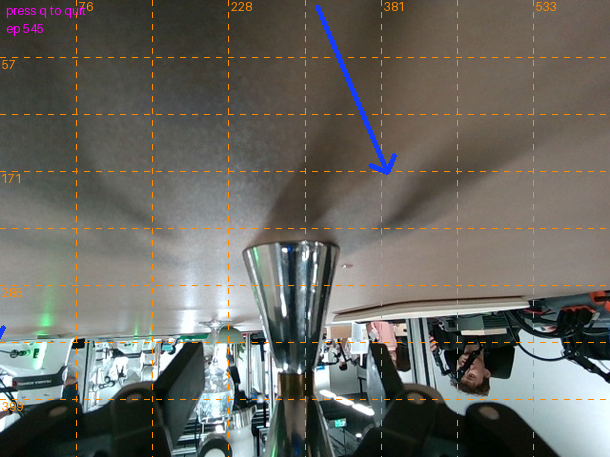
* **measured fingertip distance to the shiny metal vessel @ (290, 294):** 5 centimeters
